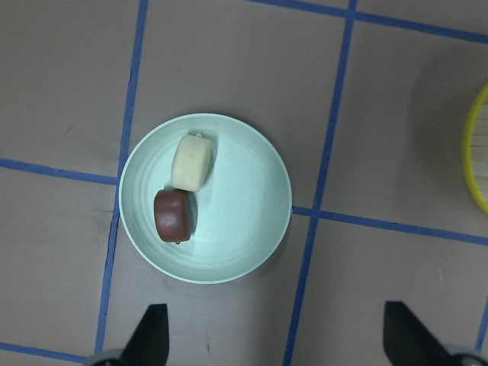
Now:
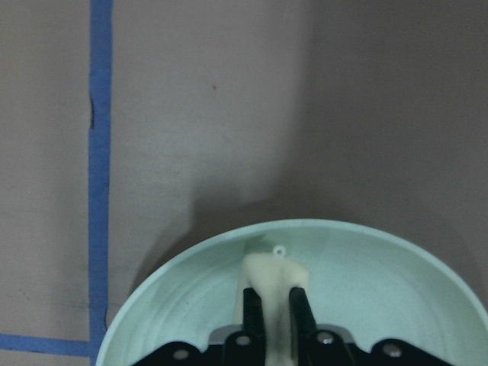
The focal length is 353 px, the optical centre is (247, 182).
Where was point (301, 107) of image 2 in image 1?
[221, 70]
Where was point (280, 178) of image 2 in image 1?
[211, 101]
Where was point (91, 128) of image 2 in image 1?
[132, 73]
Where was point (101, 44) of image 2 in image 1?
[141, 39]
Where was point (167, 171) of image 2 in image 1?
[163, 94]
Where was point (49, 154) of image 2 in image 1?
[113, 83]
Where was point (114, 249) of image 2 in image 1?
[135, 128]
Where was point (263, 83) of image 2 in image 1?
[205, 60]
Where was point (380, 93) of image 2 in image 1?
[253, 67]
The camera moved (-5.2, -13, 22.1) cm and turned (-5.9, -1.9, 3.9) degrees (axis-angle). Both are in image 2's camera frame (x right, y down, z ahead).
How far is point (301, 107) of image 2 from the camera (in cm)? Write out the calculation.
In image 1: (221, 70)
Lens distortion: small
Without the rotation = (221, 70) rotated by (5.9, 1.9, -3.9) degrees = (223, 31)
Disparity in x = 223 - 301 = -78 px
Pixels from centre = 223 - 247 = -24 px
Depth = (focal length * move right - pixels from centre * move ahead) / disparity = (353 * (-5.2) - (-24) * 22.1) / (-78) = (-1835.6 - (-530.4)) / (-78) = -1305.2 / (-78) = 16.7 cm
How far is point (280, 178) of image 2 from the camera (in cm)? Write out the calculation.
In image 1: (211, 101)
Lens distortion: small
Without the rotation = (211, 101) rotated by (5.9, 1.9, -3.9) degrees = (215, 64)
Disparity in y = 64 - 178 = -114 px
Pixels from centre = 64 - 182 = -118 px
Depth = (focal length * move down - pixels from centre * move ahead) / disparity = (353 * (-13) - (-118) * 22.1) / (-114) = (-4589 - (-2607.8)) / (-114) = -1981.2 / (-114) = 17.4 cm
